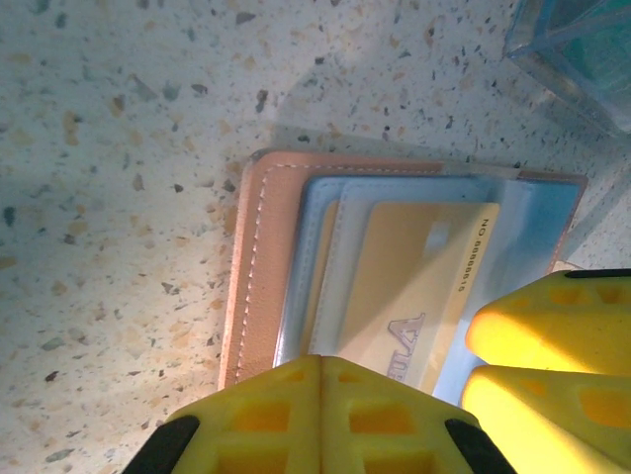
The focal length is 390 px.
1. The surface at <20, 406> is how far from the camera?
Relative to the camera, the surface at <20, 406> sits at a depth of 7.0 centimetres.
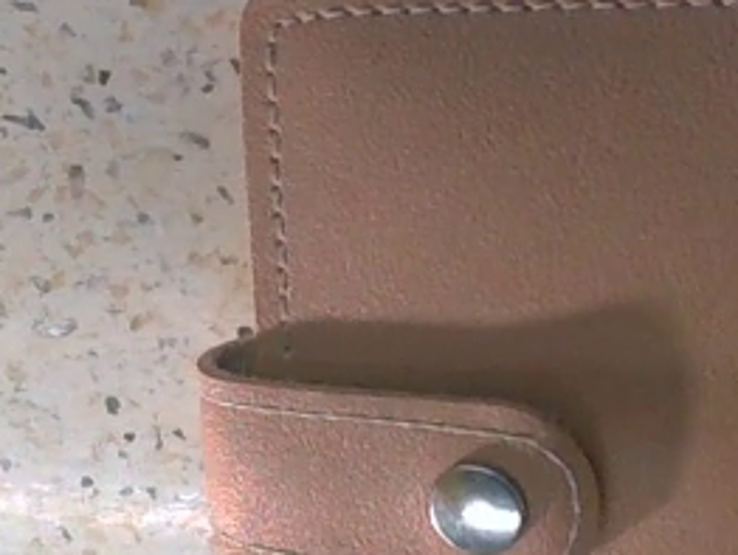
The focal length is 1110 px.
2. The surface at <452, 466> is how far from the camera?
Relative to the camera, the surface at <452, 466> sits at a depth of 11.1 centimetres.
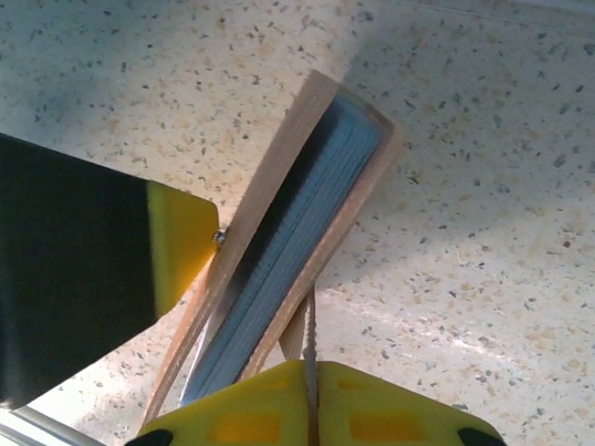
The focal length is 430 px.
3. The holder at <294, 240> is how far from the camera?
Relative to the camera, the holder at <294, 240> sits at a depth of 9.1 centimetres.
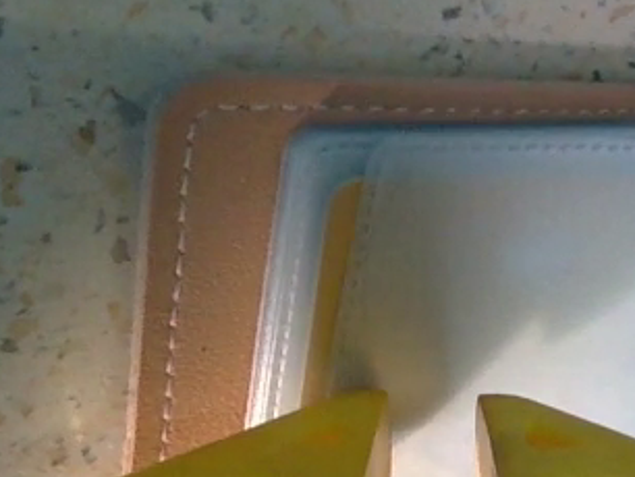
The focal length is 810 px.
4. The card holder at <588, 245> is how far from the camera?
Relative to the camera, the card holder at <588, 245> sits at a depth of 9.9 centimetres.
